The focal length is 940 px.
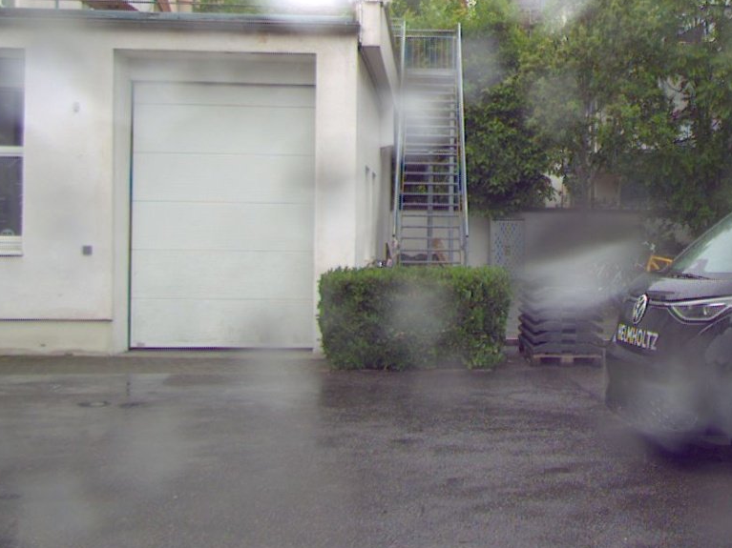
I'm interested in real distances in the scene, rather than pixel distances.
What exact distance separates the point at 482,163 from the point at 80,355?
12231mm

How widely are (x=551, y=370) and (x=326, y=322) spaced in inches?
96.8

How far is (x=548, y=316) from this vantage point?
10134 mm

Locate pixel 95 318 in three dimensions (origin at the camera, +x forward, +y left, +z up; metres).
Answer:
(12.15, 3.23, -0.51)

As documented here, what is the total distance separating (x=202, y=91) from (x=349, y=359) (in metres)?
4.52

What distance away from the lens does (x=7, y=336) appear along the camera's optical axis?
1217 cm

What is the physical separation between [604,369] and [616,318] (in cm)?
37

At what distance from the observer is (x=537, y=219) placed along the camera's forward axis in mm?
22949

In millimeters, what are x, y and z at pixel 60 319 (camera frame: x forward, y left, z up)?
(12157, 3640, -515)

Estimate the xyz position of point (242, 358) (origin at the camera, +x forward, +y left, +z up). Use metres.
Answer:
(10.87, 1.32, -0.90)

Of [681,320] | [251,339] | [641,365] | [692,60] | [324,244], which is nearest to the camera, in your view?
[681,320]

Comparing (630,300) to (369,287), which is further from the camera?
(369,287)

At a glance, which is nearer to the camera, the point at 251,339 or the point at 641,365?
the point at 641,365

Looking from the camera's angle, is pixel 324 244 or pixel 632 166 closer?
pixel 324 244

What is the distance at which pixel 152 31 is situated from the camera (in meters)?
11.9

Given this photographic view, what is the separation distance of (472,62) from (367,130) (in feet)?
26.6

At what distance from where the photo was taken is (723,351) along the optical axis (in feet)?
18.3

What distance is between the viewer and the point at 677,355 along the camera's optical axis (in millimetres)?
5664

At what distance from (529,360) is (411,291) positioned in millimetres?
1551

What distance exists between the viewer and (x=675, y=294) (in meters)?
5.94

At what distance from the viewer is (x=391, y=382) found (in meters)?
9.81

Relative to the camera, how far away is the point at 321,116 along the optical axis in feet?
38.7

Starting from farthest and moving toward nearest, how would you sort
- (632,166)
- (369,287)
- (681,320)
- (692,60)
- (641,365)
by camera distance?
(632,166), (692,60), (369,287), (641,365), (681,320)
